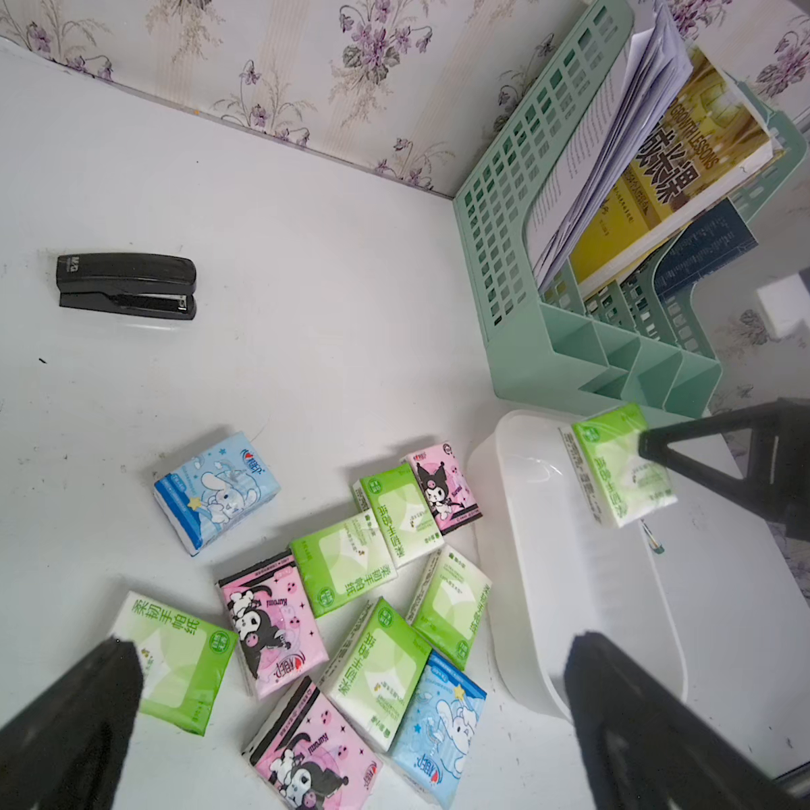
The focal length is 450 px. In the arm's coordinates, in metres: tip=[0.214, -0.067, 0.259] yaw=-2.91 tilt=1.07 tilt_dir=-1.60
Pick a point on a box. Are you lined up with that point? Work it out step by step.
Box: at (186, 648)
Going straight down, the gripper lands at: (198, 681)
Error right in the image ≈ -0.009 m
Error up in the image ≈ 0.017 m
Image right, in the arm's axes = (cos(yaw), sin(yaw)) = (cos(-2.91), sin(-2.91)) = (-0.973, -0.230)
Image up, in the arm's axes = (-sin(yaw), cos(yaw)) = (0.230, -0.973)
Move = error right × image right + error up × image up = -0.009 × (-0.973, -0.230) + 0.017 × (0.230, -0.973) = (0.013, -0.014) m
Goal = tip + move = (0.214, -0.067) + (0.013, -0.014) = (0.227, -0.081) m
Length of the move = √(0.013² + (-0.014)²) = 0.019 m
Lined up (within 0.02 m)? 0.019 < 0.02, so yes
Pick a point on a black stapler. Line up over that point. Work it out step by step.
Black stapler: at (142, 285)
Going straight down, the gripper lands at: (198, 681)
Error right in the image ≈ -0.089 m
Error up in the image ≈ 0.256 m
Image right, in the arm's axes = (cos(yaw), sin(yaw)) = (cos(-2.91), sin(-2.91)) = (-0.973, -0.230)
Image up, in the arm's axes = (-sin(yaw), cos(yaw)) = (0.230, -0.973)
Move = error right × image right + error up × image up = -0.089 × (-0.973, -0.230) + 0.256 × (0.230, -0.973) = (0.145, -0.229) m
Goal = tip + move = (0.214, -0.067) + (0.145, -0.229) = (0.359, -0.296) m
Length of the move = √(0.145² + (-0.229)²) = 0.271 m
Lined up to begin with (within 0.02 m)? 0.271 ≥ 0.02, so no
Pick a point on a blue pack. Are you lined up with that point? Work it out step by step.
Blue pack: at (218, 487)
Going straight down, the gripper lands at: (198, 681)
Error right in the image ≈ -0.005 m (measured parallel to the ground, though from here the point appears right of the landing spot)
Error up in the image ≈ 0.113 m
Image right, in the arm's axes = (cos(yaw), sin(yaw)) = (cos(-2.91), sin(-2.91)) = (-0.973, -0.230)
Image up, in the arm's axes = (-sin(yaw), cos(yaw)) = (0.230, -0.973)
Move = error right × image right + error up × image up = -0.005 × (-0.973, -0.230) + 0.113 × (0.230, -0.973) = (0.031, -0.109) m
Goal = tip + move = (0.214, -0.067) + (0.031, -0.109) = (0.245, -0.176) m
Length of the move = √(0.031² + (-0.109)²) = 0.113 m
Lined up (within 0.02 m)? 0.113 ≥ 0.02, so no
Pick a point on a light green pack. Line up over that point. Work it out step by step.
Light green pack: at (447, 605)
Going straight down, the gripper lands at: (198, 681)
Error right in the image ≈ 0.181 m
Error up in the image ≈ 0.049 m
Image right, in the arm's axes = (cos(yaw), sin(yaw)) = (cos(-2.91), sin(-2.91)) = (-0.973, -0.230)
Image up, in the arm's axes = (-sin(yaw), cos(yaw)) = (0.230, -0.973)
Move = error right × image right + error up × image up = 0.181 × (-0.973, -0.230) + 0.049 × (0.230, -0.973) = (-0.165, -0.089) m
Goal = tip + move = (0.214, -0.067) + (-0.165, -0.089) = (0.049, -0.156) m
Length of the move = √((-0.165)² + (-0.089)²) = 0.187 m
Lined up to begin with (within 0.02 m)? 0.187 ≥ 0.02, so no
